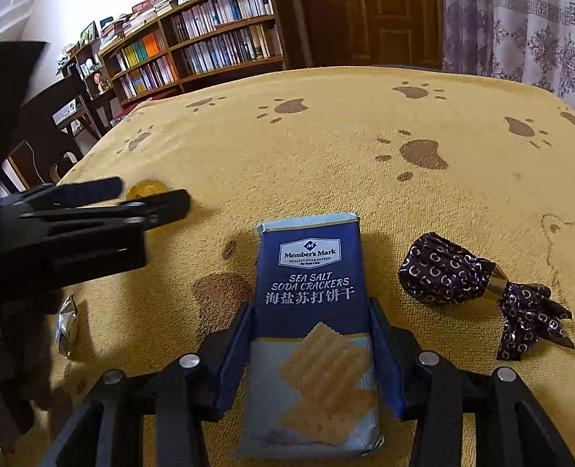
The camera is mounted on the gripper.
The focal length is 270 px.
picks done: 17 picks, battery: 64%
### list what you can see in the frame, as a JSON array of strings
["packet of sea salt soda crackers", "dark patterned item with a twisted end", "small silvery item", "round yellow-orange item", "tan surface with paw prints", "black gripper fingers", "bookcase with books", "wooden door", "patterned curtain"]

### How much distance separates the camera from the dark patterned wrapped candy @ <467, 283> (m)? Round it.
0.09 m.

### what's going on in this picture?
Black gripper fingers are around a blue packet of soda crackers on a tan paw-print surface, with a few small items nearby and a bookcase behind.

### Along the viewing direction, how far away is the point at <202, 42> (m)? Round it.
1.37 m.

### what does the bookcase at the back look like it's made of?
Brown wood

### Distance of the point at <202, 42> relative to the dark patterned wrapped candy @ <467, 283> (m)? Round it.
1.89 m.

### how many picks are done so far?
17 picks are done so far.

